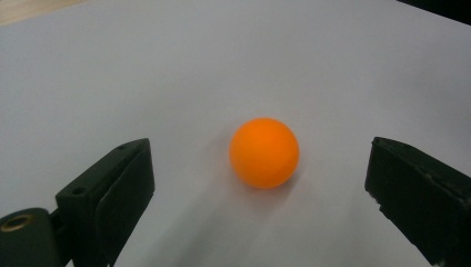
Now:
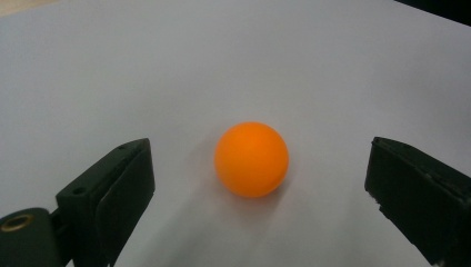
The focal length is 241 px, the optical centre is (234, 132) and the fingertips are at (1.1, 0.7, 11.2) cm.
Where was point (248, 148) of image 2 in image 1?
[261, 141]
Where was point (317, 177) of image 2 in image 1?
[324, 171]
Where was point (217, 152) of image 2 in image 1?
[232, 146]
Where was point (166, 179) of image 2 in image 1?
[178, 174]
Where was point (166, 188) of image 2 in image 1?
[178, 182]
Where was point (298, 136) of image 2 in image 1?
[307, 133]
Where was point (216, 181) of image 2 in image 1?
[230, 174]
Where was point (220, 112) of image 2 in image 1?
[232, 110]
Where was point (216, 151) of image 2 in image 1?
[230, 145]
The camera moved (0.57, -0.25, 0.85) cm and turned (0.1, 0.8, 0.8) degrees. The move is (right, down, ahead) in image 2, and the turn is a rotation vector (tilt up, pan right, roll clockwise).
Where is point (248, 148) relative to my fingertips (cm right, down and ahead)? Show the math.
Match in image 1: (261, 141)
Lens distortion: small
Without the rotation = (261, 141) rotated by (-0.1, -0.8, -0.8) degrees = (258, 141)
Shift in x = 258 - 248 = 10 px
Pixels from centre = 258 - 234 = 24 px
Depth = (focal length * move right - pixels from centre * move ahead) / shift = (241 * 0.57 - 24 * 0.85) / 10 = (137.37 - 20.4) / 10 = 116.97 / 10 = 11.7 cm
Right of the camera = (x - centre x) * depth / focal length = (248 - 234) * 11.7 / 241 = 0.7 cm
Down from the camera = (y - centre y) * depth / focal length = (148 - 132) * 11.7 / 241 = 0.8 cm
From the fingertips = (right, down, depth) - fingertips = (0.7, 0.8, 11.7) - (1.1, 0.7, 11.2) = (-0.4, 0.1, 0.5) cm
Between the fingers? yes
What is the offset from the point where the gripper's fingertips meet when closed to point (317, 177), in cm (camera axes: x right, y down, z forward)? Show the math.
Match in image 1: (324, 171)
Lens distortion: small
Without the rotation = (324, 171) rotated by (-0.1, -0.8, -0.8) degrees = (321, 170)
Shift in y = 170 - 177 = -7 px, too small to triangulate
Depth ~ 15.0 cm
Right of the camera = (x - centre x) * depth / focal length = (317 - 234) * 15.0 / 241 = 5.2 cm
Down from the camera = (y - centre y) * depth / focal length = (177 - 132) * 15.0 / 241 = 2.8 cm
From the fingertips = (right, down, depth) - fingertips = (5.2, 2.8, 15.0) - (1.1, 0.7, 11.2) = (4.1, 2.1, 3.8) cm
Between the fingers? no
